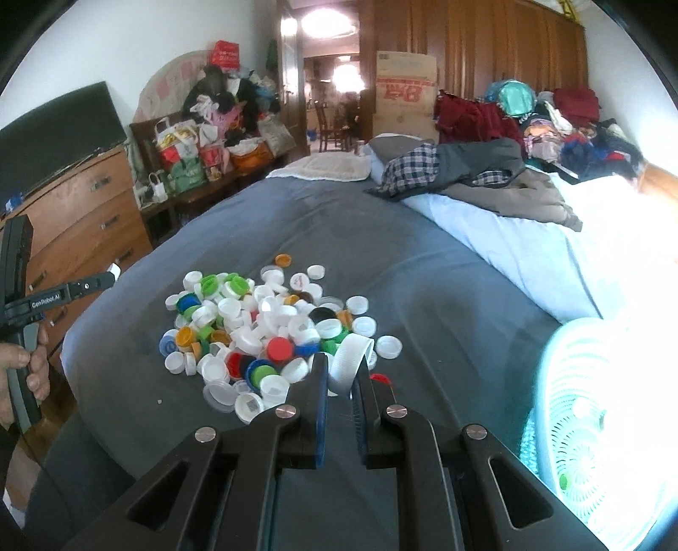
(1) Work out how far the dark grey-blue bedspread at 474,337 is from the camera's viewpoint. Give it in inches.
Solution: approximately 14.0 in
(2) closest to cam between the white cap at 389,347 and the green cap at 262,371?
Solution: the green cap
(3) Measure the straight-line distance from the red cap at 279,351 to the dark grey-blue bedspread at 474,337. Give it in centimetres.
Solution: approximately 28.7 cm
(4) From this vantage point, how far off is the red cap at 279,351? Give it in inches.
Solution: approximately 11.3 in
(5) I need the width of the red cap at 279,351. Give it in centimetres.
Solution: approximately 3.0 cm
